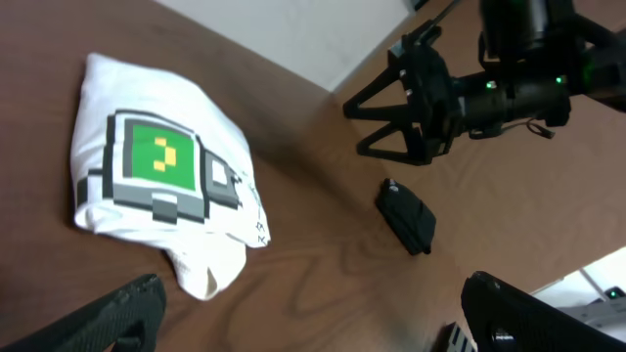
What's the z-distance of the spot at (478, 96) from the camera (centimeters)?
29.9 centimeters.
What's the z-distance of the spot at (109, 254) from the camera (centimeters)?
23.3 centimeters.
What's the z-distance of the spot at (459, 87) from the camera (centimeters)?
30.6 centimeters.
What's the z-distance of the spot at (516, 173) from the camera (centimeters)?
83.1 centimeters.
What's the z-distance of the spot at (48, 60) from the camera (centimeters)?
30.6 centimeters.
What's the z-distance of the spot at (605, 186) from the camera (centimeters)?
74.0 centimeters.
